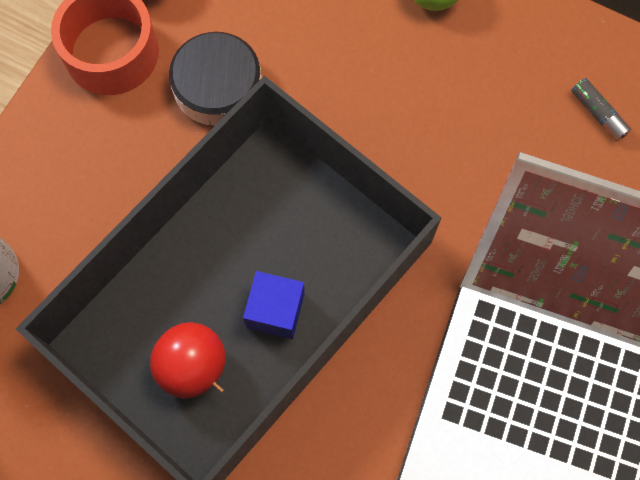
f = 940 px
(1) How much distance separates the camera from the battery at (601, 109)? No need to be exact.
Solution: 88 cm or so.
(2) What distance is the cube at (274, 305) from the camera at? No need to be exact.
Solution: Estimated at 79 cm.
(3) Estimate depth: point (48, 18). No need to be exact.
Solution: Roughly 171 cm.
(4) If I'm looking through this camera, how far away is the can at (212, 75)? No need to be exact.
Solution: The can at (212, 75) sits about 87 cm away.
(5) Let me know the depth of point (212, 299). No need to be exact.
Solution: It's roughly 84 cm from the lens.
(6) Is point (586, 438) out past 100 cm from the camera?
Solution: no
